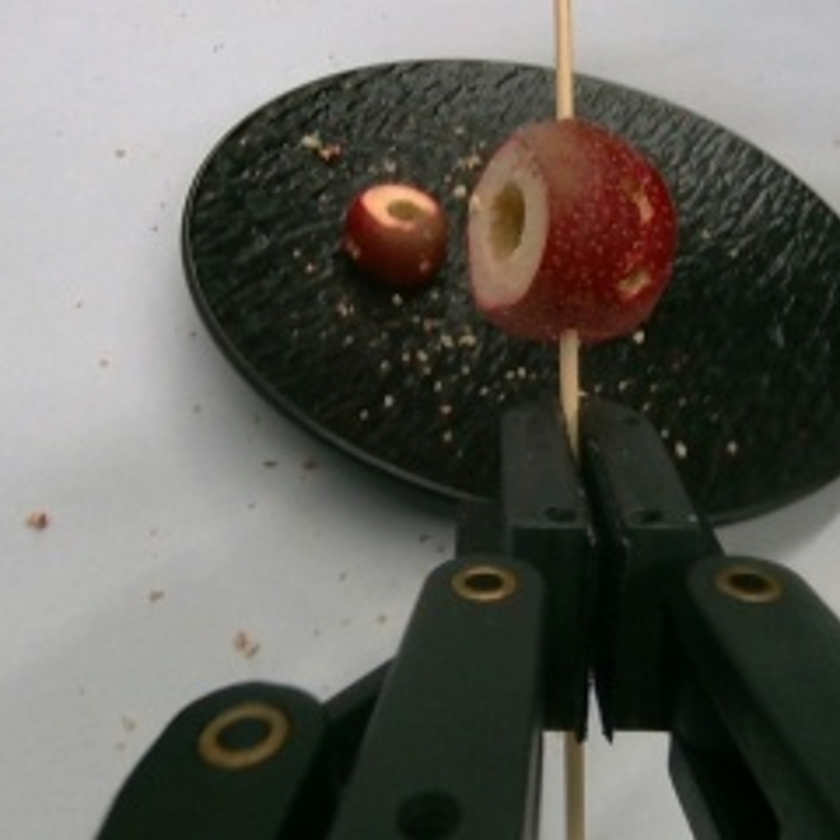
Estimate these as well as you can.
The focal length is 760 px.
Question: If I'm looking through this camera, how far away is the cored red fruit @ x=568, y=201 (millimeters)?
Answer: 79 millimeters

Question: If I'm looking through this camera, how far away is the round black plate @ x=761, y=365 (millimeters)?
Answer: 217 millimeters

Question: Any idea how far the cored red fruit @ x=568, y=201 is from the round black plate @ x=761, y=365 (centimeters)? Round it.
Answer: 15 centimeters

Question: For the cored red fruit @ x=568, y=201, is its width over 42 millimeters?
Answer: no

